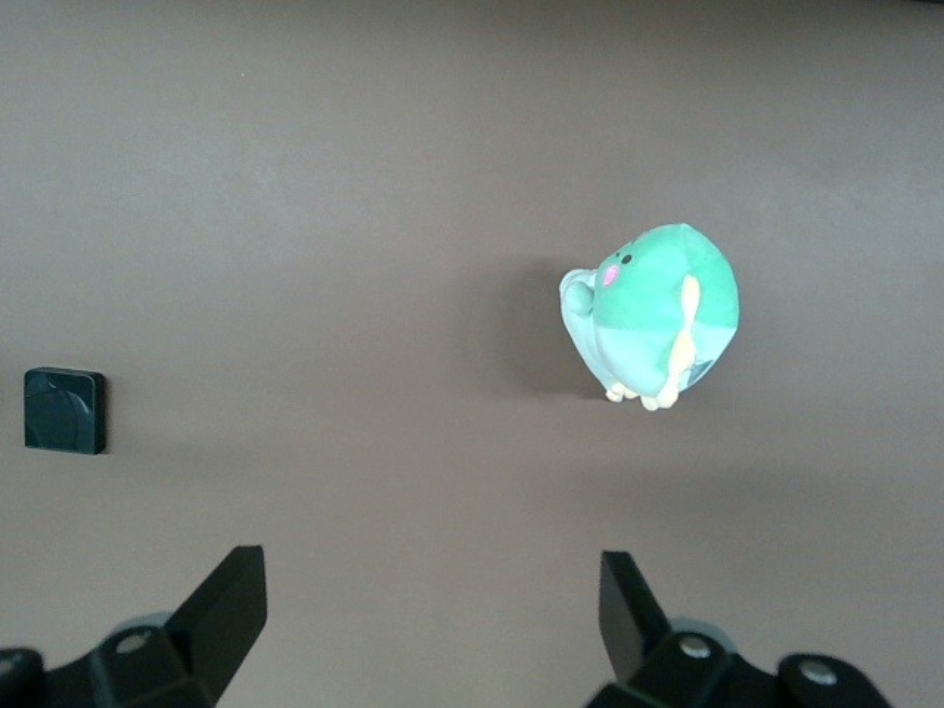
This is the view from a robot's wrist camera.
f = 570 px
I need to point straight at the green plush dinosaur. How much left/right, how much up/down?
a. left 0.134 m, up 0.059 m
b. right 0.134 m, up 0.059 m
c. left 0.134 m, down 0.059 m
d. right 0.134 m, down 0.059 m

b

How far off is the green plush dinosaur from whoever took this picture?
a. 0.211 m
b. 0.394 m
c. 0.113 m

b

